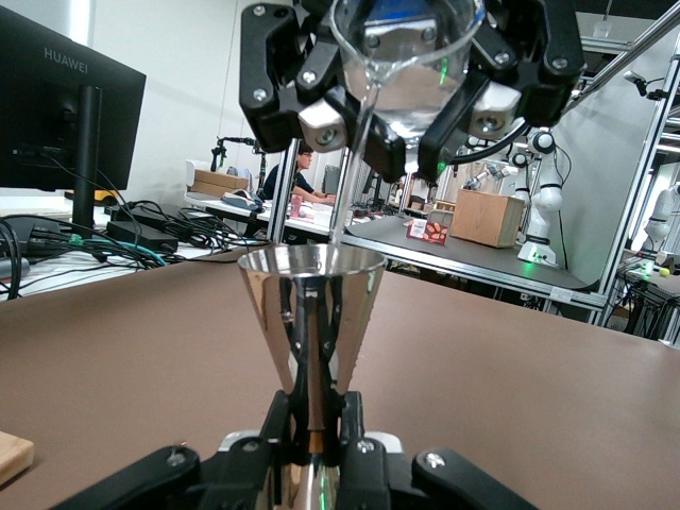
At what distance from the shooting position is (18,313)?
21.02 inches

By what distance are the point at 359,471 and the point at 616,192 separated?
2.15 meters

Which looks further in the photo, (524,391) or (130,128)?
(130,128)

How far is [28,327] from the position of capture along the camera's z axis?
50.5 centimetres

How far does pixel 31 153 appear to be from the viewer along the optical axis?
832mm

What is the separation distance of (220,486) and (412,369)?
551 millimetres

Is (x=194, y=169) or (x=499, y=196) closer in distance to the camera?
(x=194, y=169)

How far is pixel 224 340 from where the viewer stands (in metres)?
0.58

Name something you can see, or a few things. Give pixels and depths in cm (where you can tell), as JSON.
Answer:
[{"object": "glass beaker", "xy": [409, 52]}, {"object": "steel jigger", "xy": [310, 308], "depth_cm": 10.8}]

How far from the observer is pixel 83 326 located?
53.7 cm

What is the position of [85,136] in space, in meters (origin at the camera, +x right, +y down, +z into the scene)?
(-0.549, -0.261, 0.867)

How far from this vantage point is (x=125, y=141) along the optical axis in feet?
3.58

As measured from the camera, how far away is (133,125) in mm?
1114

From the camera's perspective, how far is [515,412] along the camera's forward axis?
1.783 ft

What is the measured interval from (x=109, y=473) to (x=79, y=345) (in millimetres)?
228

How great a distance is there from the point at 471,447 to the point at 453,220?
260.7 centimetres

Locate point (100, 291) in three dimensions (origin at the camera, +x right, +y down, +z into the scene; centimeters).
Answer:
(-39.4, 5.2, 66.2)

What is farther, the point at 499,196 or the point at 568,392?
the point at 499,196
